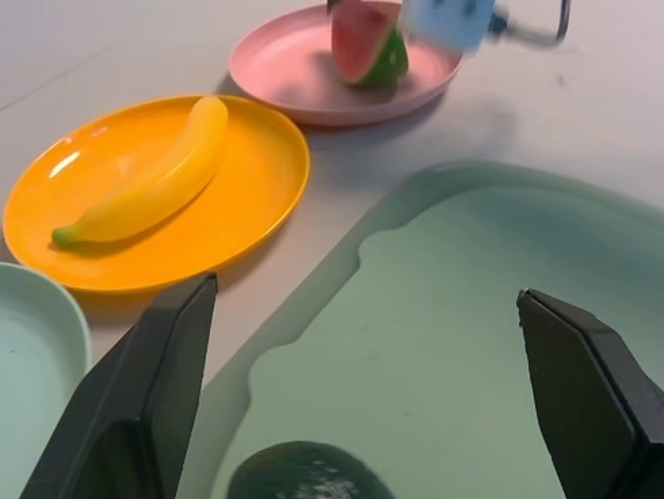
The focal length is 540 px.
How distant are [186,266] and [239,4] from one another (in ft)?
1.194

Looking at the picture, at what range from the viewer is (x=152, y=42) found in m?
0.527

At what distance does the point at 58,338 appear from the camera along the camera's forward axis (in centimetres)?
28.6

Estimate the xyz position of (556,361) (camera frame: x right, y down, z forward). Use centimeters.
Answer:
(4.4, 2.2, 10.6)

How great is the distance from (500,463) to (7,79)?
537 millimetres

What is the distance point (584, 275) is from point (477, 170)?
10.8 cm

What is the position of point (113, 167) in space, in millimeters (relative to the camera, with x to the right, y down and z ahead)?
(-163, -61, 398)

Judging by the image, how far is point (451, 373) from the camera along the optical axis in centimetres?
25.9

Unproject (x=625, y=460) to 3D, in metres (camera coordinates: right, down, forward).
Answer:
(0.044, 0.032, 0.080)

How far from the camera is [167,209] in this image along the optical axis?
0.351 metres

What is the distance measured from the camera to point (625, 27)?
0.494m

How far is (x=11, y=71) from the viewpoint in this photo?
51.7 cm

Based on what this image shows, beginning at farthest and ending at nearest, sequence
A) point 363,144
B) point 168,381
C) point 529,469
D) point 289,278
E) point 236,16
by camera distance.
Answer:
point 236,16
point 363,144
point 289,278
point 529,469
point 168,381

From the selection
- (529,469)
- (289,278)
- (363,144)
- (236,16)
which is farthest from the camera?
(236,16)

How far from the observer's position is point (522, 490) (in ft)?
0.713

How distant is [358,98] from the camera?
0.432m

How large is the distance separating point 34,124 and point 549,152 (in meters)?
0.412

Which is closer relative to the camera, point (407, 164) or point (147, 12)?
point (407, 164)

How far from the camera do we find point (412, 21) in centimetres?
31.2

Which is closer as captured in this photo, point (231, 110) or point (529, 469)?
point (529, 469)

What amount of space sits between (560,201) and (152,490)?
31.4cm

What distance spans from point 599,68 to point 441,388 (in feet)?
1.095

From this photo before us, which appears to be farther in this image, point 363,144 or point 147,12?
point 147,12
